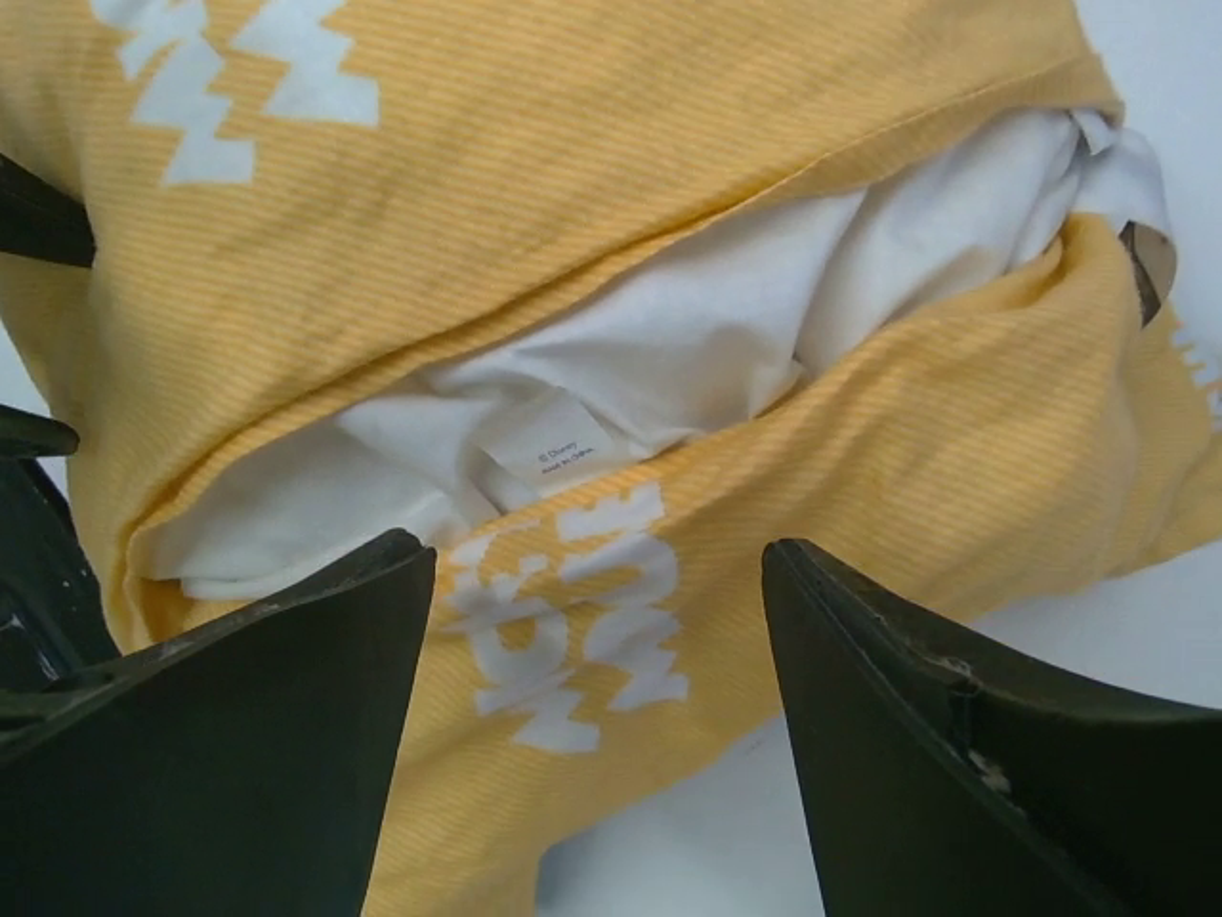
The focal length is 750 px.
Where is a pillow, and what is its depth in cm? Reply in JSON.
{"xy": [650, 354], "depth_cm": 15.8}
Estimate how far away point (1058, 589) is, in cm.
20.7
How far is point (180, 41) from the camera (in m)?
0.154
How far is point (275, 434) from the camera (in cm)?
15.4
